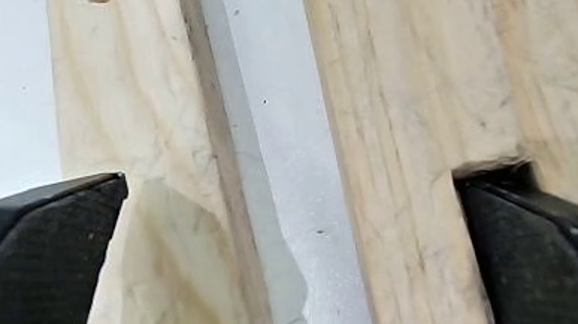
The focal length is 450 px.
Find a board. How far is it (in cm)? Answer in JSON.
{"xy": [179, 303], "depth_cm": 9.8}
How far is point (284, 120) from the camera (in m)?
0.131
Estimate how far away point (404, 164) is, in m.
0.090
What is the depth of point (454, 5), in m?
0.097
